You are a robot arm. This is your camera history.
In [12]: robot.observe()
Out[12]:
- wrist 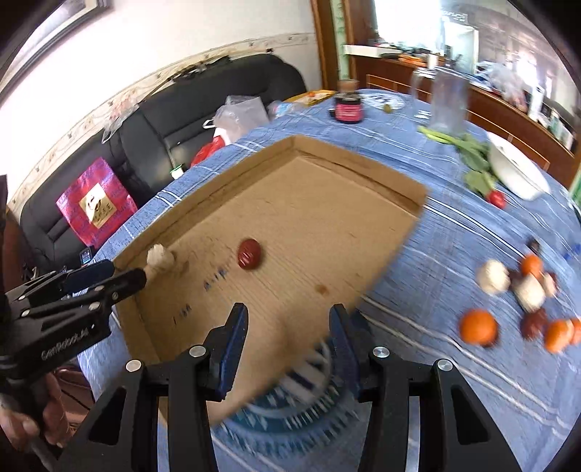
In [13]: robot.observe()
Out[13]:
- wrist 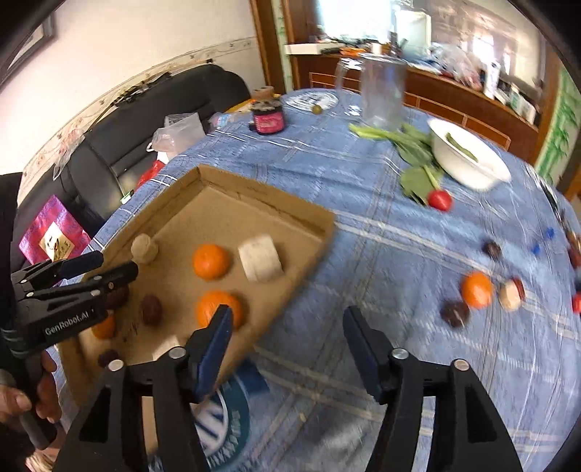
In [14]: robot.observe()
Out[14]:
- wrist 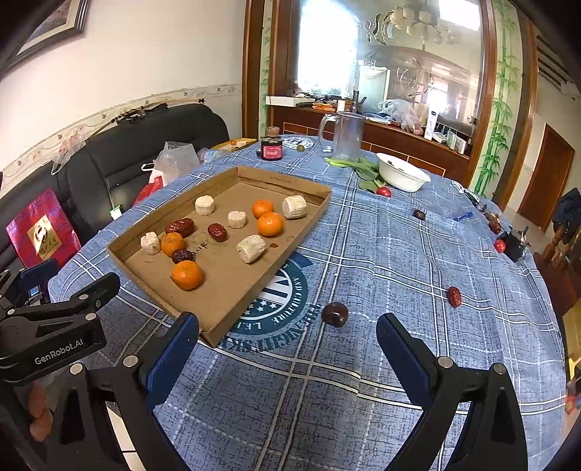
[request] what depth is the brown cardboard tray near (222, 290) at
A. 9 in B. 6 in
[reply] A
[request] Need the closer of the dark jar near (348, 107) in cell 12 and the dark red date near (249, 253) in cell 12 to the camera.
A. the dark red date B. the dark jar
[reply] A
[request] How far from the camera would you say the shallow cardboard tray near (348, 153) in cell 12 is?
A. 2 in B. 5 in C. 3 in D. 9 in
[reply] D
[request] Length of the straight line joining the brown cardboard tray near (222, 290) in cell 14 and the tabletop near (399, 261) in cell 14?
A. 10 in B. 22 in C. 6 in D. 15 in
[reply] A
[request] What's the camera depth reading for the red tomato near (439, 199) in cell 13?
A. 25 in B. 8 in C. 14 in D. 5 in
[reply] B
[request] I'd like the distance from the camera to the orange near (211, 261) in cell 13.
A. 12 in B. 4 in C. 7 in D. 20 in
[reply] C
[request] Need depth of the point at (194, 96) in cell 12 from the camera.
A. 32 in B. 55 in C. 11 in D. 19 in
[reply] A
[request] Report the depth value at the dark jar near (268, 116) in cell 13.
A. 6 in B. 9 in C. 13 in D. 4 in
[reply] C
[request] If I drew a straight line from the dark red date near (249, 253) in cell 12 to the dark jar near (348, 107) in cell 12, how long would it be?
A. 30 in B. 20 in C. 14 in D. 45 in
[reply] C
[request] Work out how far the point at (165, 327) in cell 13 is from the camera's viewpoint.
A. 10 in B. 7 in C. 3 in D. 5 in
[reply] B
